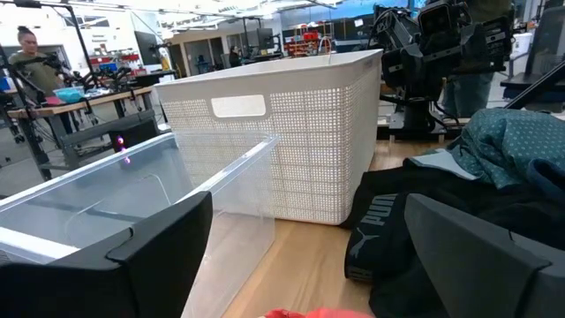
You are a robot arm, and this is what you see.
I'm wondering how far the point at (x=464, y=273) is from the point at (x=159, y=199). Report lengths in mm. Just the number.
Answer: 404
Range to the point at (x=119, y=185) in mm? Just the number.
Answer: 356
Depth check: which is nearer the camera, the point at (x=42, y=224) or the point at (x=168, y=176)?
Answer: point at (x=42, y=224)
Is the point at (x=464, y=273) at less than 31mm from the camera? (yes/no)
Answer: no
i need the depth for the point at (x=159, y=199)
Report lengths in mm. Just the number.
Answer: 408
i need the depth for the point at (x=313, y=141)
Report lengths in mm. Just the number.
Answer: 351
